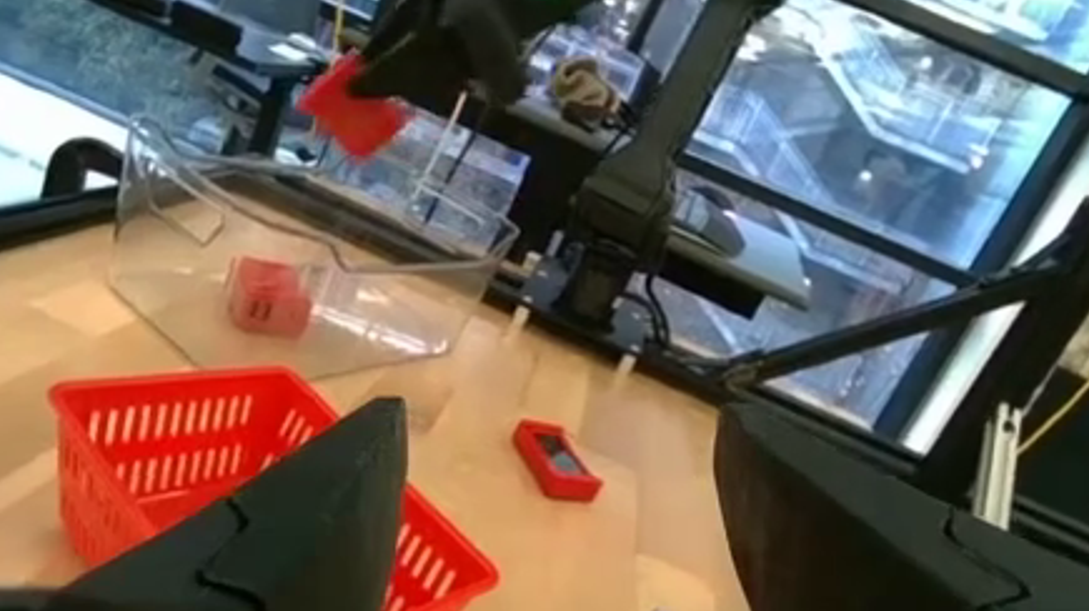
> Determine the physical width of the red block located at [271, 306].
About 1.9 inches across.
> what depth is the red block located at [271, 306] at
18.8 inches from the camera.
